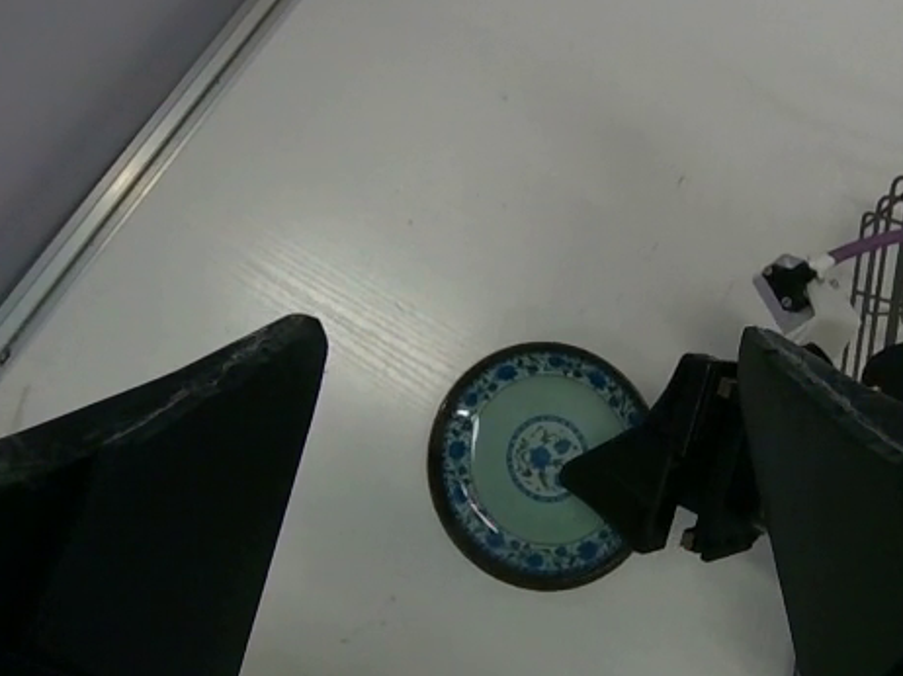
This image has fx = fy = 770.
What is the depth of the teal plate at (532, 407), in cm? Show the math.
True size: about 15.2 cm
Edges: (518, 585), (548, 344)
Size in pixels = sqrt((548 - 518)^2 + (585 - 344)^2) = 243 px
Depth = focal length * true size / size in pixels = 770 * 15.2 / 243 = 48.2 cm
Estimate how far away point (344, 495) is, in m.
0.48
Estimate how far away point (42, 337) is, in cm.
46.3
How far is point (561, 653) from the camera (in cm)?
48.8
